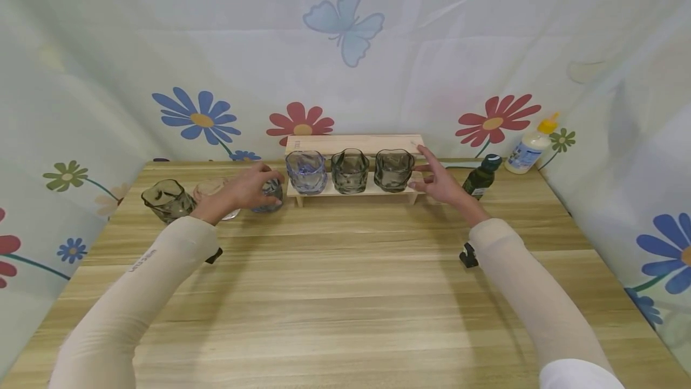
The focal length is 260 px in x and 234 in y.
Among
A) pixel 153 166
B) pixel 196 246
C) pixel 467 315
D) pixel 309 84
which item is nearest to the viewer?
pixel 196 246

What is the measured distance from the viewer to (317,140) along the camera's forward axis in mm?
571

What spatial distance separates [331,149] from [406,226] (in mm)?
241

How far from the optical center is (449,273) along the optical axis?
0.497 meters

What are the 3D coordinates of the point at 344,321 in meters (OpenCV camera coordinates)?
(-0.012, 0.228, 0.436)

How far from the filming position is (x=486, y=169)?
1.696ft

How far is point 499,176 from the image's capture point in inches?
26.59

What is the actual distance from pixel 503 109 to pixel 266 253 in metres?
0.587

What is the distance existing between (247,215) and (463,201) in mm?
439

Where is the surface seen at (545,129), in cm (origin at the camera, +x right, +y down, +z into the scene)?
(42.7, -16.0, 58.2)

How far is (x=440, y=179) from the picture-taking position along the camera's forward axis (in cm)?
50.9

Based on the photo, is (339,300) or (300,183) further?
(300,183)

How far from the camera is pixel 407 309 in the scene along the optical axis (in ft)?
1.476

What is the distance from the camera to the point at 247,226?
1.804 ft

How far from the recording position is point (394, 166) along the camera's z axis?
1.883 feet

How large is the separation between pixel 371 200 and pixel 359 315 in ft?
0.869

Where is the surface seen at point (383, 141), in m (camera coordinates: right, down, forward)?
(0.070, -0.134, 0.586)

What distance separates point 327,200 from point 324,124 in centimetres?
18.7

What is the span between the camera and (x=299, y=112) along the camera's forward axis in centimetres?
55.2

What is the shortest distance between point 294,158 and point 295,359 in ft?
1.264

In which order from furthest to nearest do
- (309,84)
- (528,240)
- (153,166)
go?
(153,166) > (528,240) > (309,84)

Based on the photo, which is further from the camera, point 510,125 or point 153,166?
point 153,166

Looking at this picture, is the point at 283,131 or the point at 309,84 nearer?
the point at 309,84
